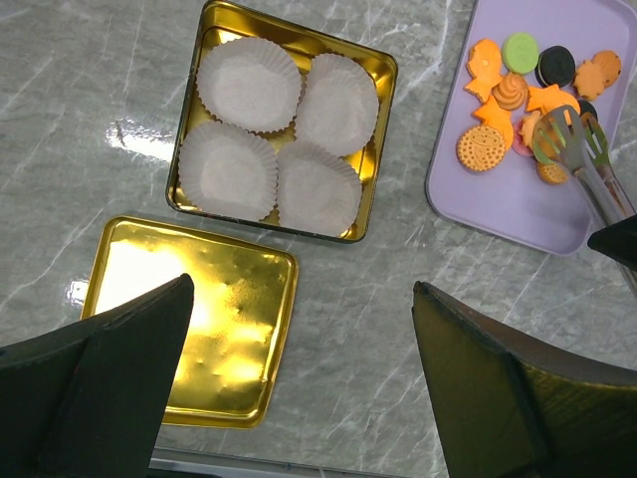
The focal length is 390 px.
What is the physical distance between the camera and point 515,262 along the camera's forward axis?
1.478ft

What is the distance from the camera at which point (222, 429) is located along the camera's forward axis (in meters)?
0.376

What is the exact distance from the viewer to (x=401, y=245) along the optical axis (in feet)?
1.353

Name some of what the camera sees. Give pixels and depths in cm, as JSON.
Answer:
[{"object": "tong heads", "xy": [567, 139], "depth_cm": 35.9}, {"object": "gold lid", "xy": [231, 334], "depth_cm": 37.1}]

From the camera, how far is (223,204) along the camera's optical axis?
34.9 cm

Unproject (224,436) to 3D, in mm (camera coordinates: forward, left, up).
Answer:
(377, 90, -190)

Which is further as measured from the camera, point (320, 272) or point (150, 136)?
point (320, 272)

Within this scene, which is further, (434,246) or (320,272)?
(434,246)

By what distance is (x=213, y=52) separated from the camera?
0.330 m

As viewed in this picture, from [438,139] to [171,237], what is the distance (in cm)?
28.5

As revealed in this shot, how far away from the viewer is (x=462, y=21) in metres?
0.415

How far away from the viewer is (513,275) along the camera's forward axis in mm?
451

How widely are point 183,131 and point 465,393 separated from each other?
0.298 metres

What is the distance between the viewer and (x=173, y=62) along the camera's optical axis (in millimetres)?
346

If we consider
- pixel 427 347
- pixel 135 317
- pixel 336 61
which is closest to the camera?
pixel 135 317

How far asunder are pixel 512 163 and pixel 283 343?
32.0 centimetres

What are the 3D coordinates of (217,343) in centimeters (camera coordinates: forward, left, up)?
(36.8, 9.4, -9.6)

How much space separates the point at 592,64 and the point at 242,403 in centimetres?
53.7
